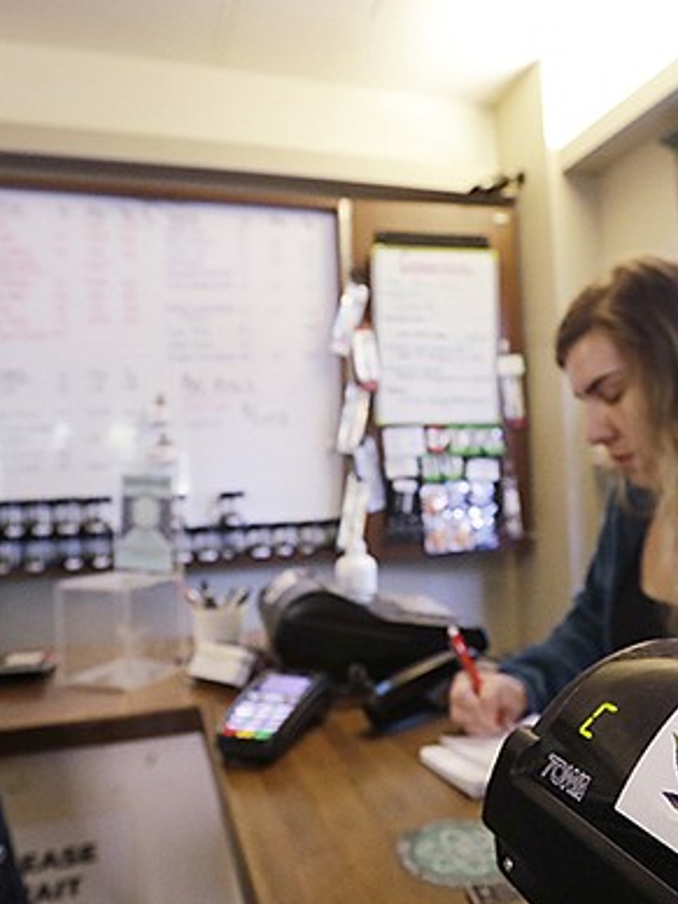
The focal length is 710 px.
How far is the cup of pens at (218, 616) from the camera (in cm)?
143.8
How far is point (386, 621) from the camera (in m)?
1.218
